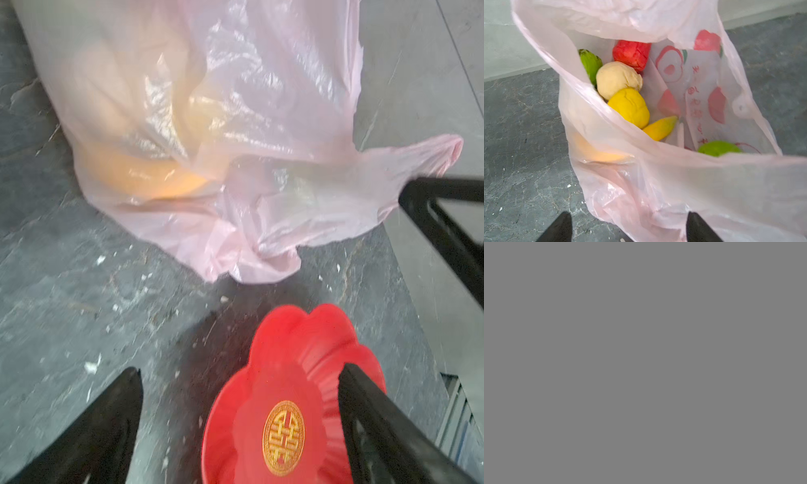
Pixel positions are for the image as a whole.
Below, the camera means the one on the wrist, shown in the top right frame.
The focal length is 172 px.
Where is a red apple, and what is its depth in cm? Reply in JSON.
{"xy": [631, 55], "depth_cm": 31.3}
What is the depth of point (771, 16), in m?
0.338
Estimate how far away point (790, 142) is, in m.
0.247
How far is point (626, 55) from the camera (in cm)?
31.4
